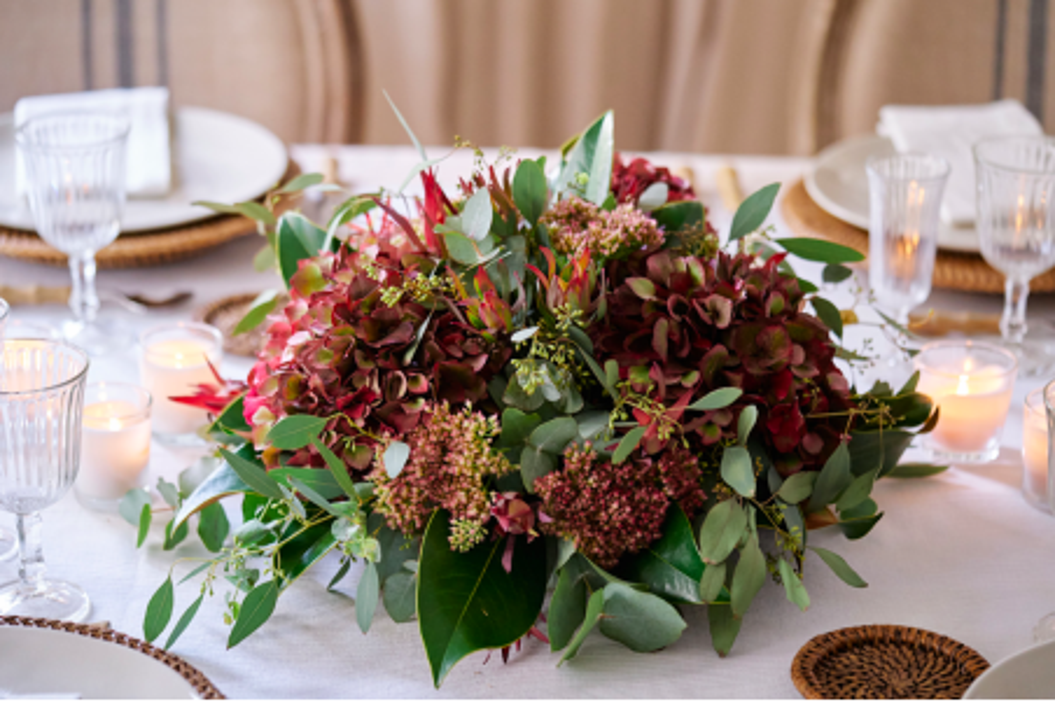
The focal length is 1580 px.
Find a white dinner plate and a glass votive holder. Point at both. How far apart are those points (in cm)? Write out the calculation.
White dinner plate: pixel (853, 187), depth ≈ 123.1 cm
Glass votive holder: pixel (113, 444), depth ≈ 89.8 cm
Offset in the image plane ≈ 52.1 cm
Depth offset = 123.1 − 89.8 = 33.3 cm
Distance = √(offset in the image plane² + depth offset²) = √(52.1² + 33.3²) = 61.8 cm
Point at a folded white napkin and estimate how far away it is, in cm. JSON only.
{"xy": [955, 141], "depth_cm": 127.5}
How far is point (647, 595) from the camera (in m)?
0.777
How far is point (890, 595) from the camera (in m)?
0.846
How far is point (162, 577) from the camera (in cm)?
84.2
